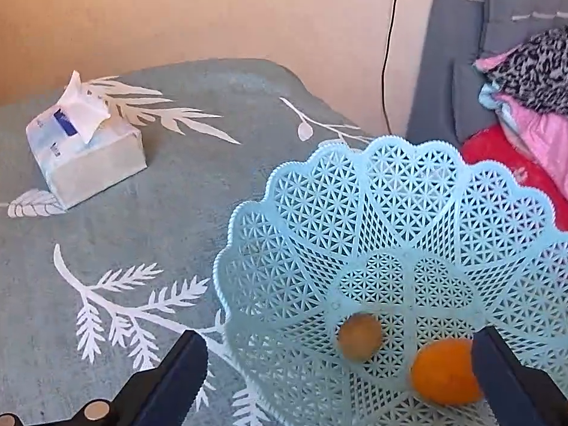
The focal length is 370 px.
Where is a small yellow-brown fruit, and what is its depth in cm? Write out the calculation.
Position in the image: (361, 334)
Edge pixels: (343, 354), (377, 320)
Apparent size = √((377 - 343)² + (354 - 320)²) = 48 px
Physical size ≈ 2.7 cm
Depth = focal length × physical size / apparent size = 370 × 2.7 / 48 = 20.8 cm
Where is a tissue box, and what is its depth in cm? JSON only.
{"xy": [77, 169], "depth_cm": 24.3}
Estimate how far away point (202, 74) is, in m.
0.436
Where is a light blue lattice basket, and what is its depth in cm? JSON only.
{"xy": [407, 234], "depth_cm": 26.3}
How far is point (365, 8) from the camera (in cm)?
115.1
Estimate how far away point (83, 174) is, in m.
0.250
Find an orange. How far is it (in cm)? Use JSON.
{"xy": [441, 373], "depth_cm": 16.9}
